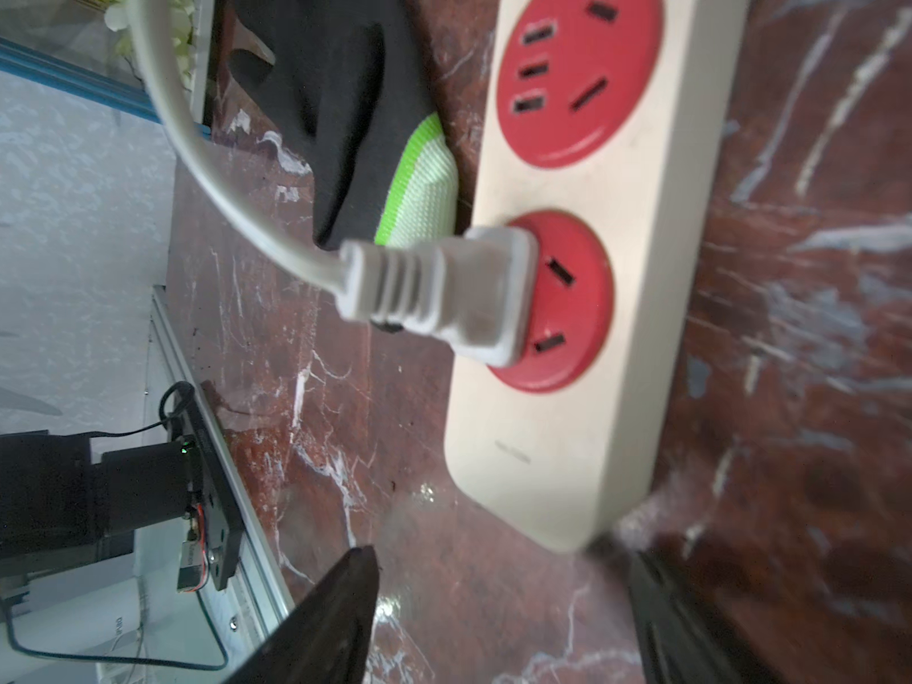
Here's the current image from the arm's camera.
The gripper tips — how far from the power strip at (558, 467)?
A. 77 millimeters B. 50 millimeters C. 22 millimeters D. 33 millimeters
D.
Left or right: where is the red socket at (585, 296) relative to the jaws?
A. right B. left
A.
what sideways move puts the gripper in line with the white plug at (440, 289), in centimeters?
left 1.1 centimeters
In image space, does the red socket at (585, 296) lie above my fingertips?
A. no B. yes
B.
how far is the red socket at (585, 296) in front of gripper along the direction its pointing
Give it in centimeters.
0.8 centimeters
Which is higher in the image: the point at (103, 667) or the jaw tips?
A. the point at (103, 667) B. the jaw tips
B.
